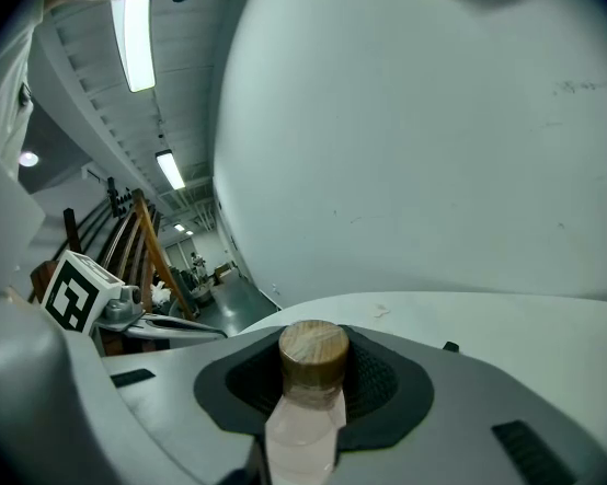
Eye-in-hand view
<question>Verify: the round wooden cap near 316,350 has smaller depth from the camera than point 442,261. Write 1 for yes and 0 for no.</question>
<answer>1</answer>
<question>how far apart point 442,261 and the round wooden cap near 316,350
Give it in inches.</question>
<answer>13.5</answer>
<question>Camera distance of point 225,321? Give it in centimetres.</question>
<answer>242.1</answer>
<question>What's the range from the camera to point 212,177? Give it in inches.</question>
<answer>114.8</answer>
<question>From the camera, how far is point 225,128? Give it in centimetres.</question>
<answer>119.0</answer>
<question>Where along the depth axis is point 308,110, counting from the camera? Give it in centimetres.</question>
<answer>42.1</answer>
